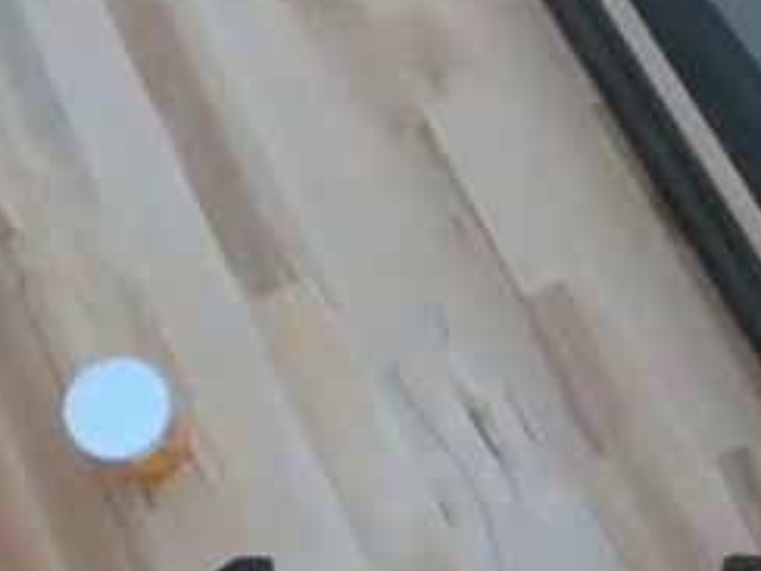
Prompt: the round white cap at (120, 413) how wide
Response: 0.046 metres

